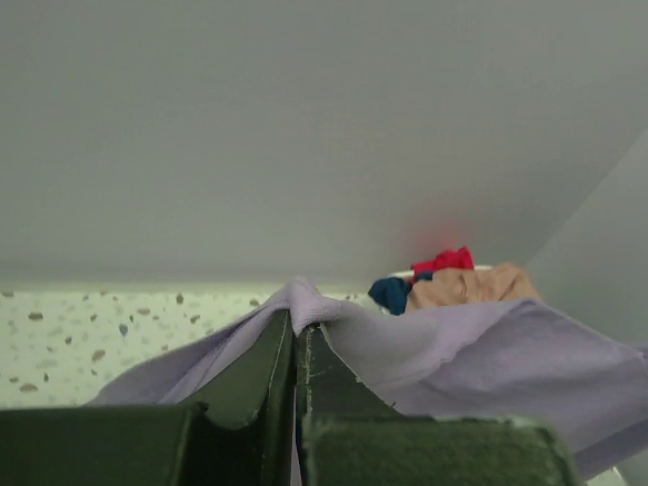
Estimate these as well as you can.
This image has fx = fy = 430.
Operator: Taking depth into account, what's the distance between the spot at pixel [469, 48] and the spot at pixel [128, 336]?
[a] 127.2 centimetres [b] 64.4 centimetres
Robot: b
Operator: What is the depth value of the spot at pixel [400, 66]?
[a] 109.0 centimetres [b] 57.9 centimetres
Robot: b
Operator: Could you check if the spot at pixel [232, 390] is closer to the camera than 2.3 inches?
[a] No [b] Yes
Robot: a
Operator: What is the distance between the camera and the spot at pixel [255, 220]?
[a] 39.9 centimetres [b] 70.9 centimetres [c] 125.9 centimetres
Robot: b
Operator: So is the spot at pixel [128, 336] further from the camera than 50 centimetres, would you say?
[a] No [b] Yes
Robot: b
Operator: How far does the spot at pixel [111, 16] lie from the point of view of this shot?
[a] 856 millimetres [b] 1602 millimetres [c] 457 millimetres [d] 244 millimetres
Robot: c
